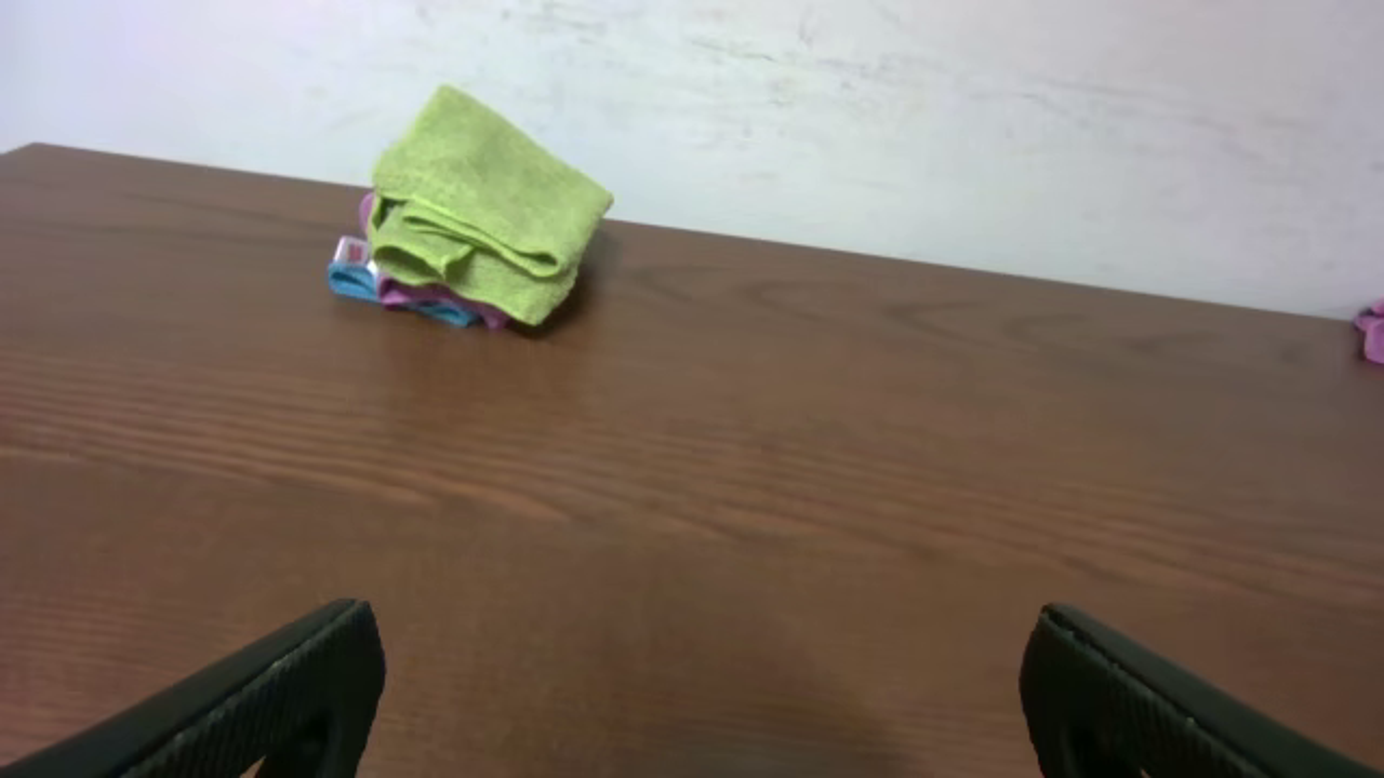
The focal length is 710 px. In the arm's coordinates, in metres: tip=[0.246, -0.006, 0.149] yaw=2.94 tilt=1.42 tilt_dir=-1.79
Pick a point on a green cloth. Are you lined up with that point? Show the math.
Green cloth: pixel (487, 215)
Going straight down, the gripper lands: below the picture
Offset right in the picture ≈ -0.113 m
Offset up in the picture ≈ 0.331 m
Picture right, in the arm's axes = (cos(yaw), sin(yaw)) = (cos(2.94), sin(2.94)) = (-0.980, 0.200)
Picture up, in the arm's axes = (-sin(yaw), cos(yaw)) = (-0.200, -0.980)
Move = offset right × picture right + offset up × picture up = -0.113 × (-0.980, 0.200) + 0.331 × (-0.200, -0.980) = (0.045, -0.347) m
Target = tip + move = (0.246, -0.006) + (0.045, -0.347) = (0.291, -0.353) m
Distance to move = √(0.045² + (-0.347)²) = 0.350 m
Lined up (within 0.02 m)? 0.350 ≥ 0.02, so no
